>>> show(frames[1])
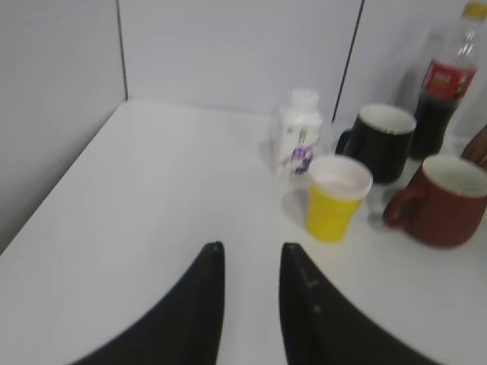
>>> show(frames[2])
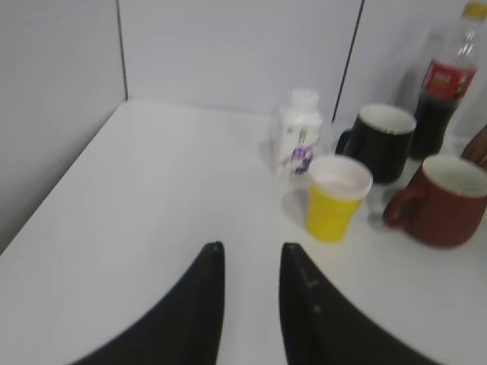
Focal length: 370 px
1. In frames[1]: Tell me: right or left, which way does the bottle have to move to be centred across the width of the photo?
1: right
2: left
2
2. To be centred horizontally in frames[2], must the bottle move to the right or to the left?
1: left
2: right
1
